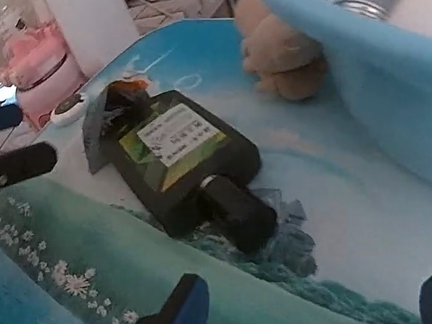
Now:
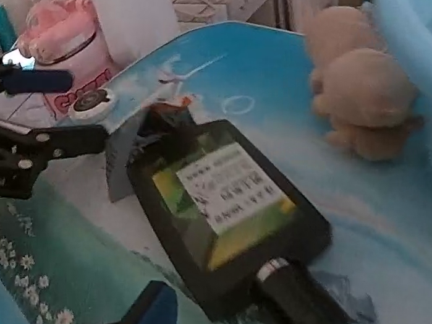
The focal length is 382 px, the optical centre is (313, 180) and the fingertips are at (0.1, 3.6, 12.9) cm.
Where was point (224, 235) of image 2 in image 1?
[173, 166]
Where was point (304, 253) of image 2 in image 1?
[239, 172]
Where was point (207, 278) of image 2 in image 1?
[160, 197]
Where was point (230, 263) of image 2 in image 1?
[177, 182]
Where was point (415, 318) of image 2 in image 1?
[340, 213]
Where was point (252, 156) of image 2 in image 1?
[194, 110]
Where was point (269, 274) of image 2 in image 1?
[208, 182]
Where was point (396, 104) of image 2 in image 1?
[294, 44]
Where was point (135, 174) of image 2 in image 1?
[106, 142]
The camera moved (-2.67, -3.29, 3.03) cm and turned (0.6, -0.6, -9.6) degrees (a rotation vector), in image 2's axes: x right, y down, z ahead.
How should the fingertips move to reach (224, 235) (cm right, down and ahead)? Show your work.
In image 1: (173, 166)
Lens distortion: small
With the camera's turn undone = (173, 166) rotated by (-0.6, 0.6, 9.6) degrees = (182, 147)
Disparity in y = 147 - 235 = -88 px
Pixels from centre = 147 - 180 = -33 px
Depth = (focal length * move down - pixels from centre * move ahead) / disparity = (382 * (-3.29) - (-33) * 3.03) / (-88) = (-1256.78 - (-99.99)) / (-88) = -1156.79 / (-88) = 13.1 cm
Right of the camera = (x - centre x) * depth / focal length = (224 - 313) * 13.1 / 382 = -3.1 cm
Down from the camera = (y - centre y) * depth / focal length = (235 - 180) * 13.1 / 382 = 1.9 cm
Offset = (right, down, depth) - fingertips = (-3.1, 1.9, 13.1) - (0.1, 3.6, 12.9) = (-3.2, -1.7, 0.2) cm
Between the fingers? maybe
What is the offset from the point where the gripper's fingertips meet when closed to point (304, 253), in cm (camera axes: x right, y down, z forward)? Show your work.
In image 1: (239, 172)
Lens distortion: small
With the camera's turn undone = (239, 172) rotated by (-0.6, 0.6, 9.6) degrees = (245, 164)
Disparity in y = 164 - 253 = -89 px
Pixels from centre = 164 - 180 = -16 px
Depth = (focal length * move down - pixels from centre * move ahead) / disparity = (382 * (-3.29) - (-16) * 3.03) / (-89) = (-1256.78 - (-48.48)) / (-89) = -1208.3 / (-89) = 13.6 cm
Right of the camera = (x - centre x) * depth / focal length = (304 - 313) * 13.6 / 382 = -0.3 cm
Down from the camera = (y - centre y) * depth / focal length = (253 - 180) * 13.6 / 382 = 2.6 cm
Offset = (right, down, depth) - fingertips = (-0.3, 2.6, 13.6) - (0.1, 3.6, 12.9) = (-0.4, -1.0, 0.7) cm
Between the fingers? maybe
